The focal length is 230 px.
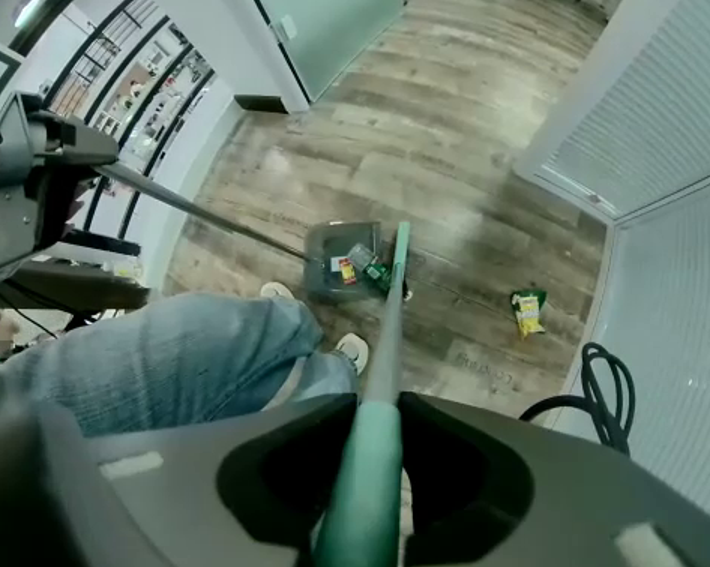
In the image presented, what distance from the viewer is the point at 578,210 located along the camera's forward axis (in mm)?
621

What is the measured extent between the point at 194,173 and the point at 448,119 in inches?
46.50

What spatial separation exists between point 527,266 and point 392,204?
52.7cm

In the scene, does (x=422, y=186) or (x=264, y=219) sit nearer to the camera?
(x=422, y=186)

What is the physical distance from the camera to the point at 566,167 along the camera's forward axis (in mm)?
523

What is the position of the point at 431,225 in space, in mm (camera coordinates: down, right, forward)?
(-201, 261, 743)

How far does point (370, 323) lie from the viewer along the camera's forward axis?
29.92 inches

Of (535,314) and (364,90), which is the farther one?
(364,90)

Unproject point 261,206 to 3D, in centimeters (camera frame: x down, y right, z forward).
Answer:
(-31.8, -38.8, 89.8)

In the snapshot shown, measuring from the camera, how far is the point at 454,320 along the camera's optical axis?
0.70m

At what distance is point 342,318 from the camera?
782mm

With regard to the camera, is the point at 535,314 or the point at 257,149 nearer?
the point at 535,314

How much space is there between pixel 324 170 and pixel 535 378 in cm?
110.5

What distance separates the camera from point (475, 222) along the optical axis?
2.333 feet

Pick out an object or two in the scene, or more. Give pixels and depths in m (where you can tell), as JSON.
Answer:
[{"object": "dustpan", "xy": [345, 258], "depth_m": 0.788}, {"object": "black cable", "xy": [596, 383]}, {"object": "green broom handle", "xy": [383, 347]}]

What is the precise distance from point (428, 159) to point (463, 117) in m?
0.27

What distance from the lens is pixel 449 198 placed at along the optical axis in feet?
2.42

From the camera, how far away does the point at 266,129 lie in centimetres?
94.4
